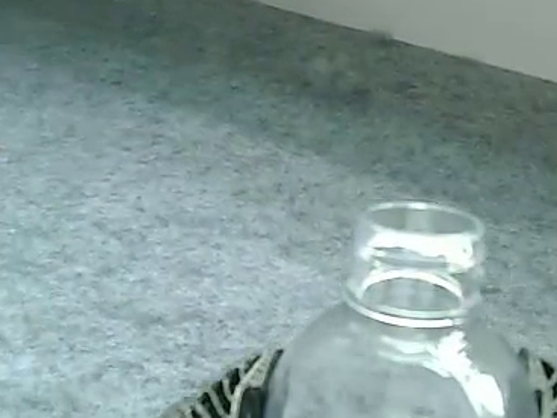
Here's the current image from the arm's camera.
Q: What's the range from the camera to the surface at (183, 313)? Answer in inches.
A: 10.9 in
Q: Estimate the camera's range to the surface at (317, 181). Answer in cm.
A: 34.8 cm
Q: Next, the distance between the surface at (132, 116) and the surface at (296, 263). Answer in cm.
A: 16.0 cm
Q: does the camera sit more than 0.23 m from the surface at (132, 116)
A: yes
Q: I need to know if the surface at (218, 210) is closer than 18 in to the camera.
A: yes
